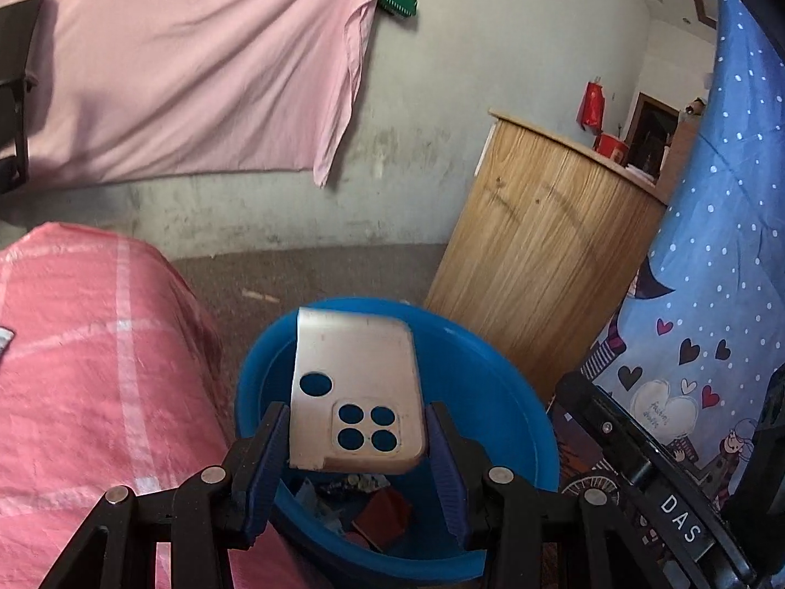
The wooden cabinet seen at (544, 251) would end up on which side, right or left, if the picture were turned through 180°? left
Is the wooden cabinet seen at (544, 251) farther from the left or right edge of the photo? left
